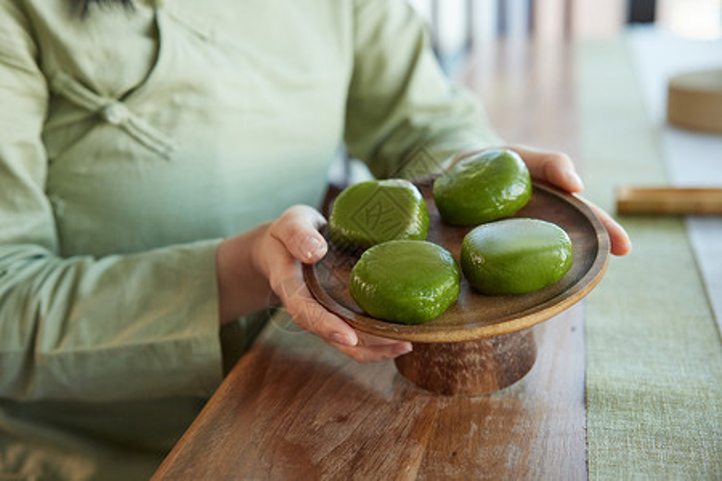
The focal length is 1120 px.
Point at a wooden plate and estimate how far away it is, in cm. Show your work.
Position in the image: (470, 302)
Endpoints: (323, 305), (608, 250)
Span in the image = sqrt((608 - 323)^2 + (305 - 250)^2) = 290 px
Physical span: about 20.5 cm
Distance from the camera = focal length * physical span / span in the image = 1120 * 20.5 / 290 = 79.2 cm
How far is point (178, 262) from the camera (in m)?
0.99
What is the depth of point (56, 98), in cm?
105.6
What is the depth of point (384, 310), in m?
0.77
